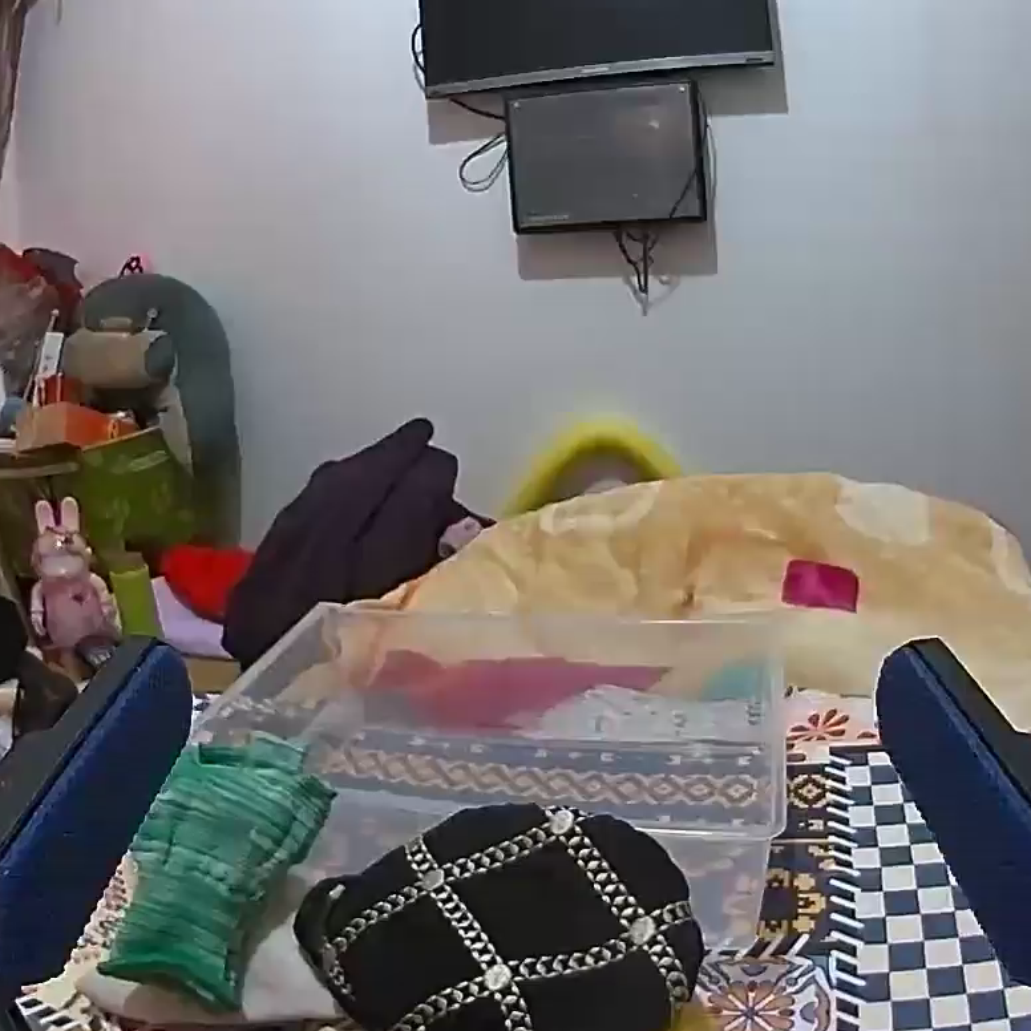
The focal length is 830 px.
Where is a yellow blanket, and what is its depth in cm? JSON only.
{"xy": [696, 545], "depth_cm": 91.5}
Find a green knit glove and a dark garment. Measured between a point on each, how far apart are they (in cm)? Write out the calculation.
Green knit glove: at (231, 815), depth ≈ 26.2 cm
Dark garment: at (371, 514), depth ≈ 108.4 cm
Gap in the image plane ≈ 10.4 cm
Depth gap = 108.4 - 26.2 = 82.2 cm
Total distance = √(gap in the image plane² + depth gap²) = √(10.4² + 82.2²) = 82.9 cm
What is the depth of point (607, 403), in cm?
174.9
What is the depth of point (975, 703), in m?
0.092
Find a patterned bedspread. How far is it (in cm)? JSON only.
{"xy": [873, 1018], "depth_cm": 21.9}
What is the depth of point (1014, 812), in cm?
7.3
